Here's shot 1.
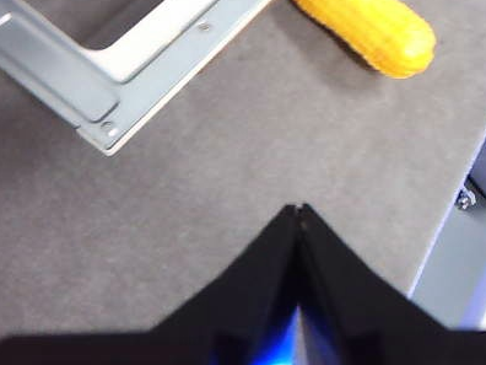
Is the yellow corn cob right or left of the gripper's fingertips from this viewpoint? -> right
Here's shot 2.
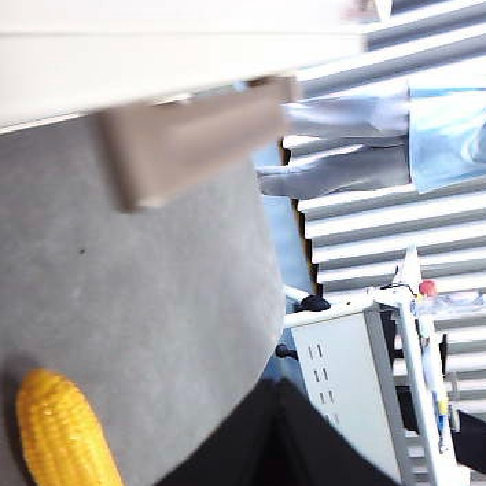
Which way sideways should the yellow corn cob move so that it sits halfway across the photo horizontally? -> right
